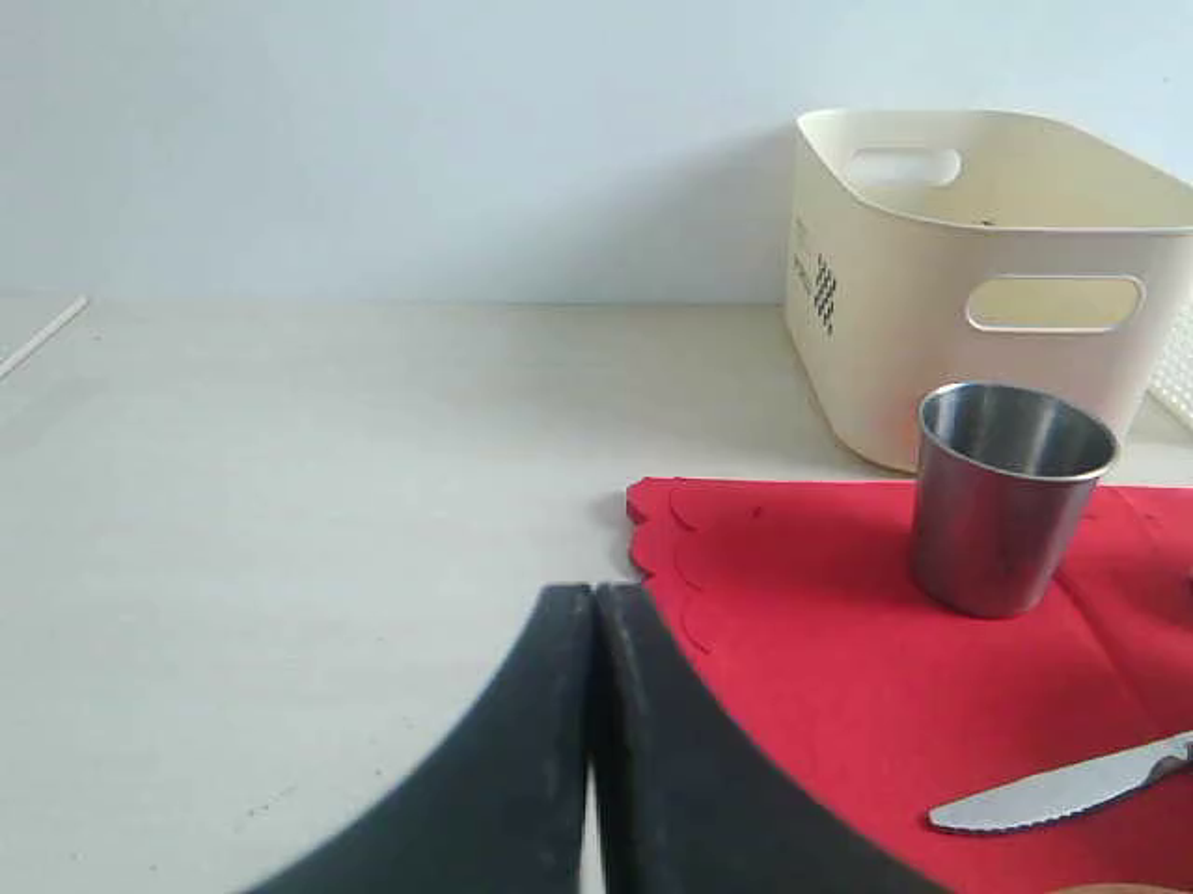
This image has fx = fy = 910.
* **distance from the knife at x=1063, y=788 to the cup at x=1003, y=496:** 0.10 m
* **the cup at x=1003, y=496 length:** 0.10 m
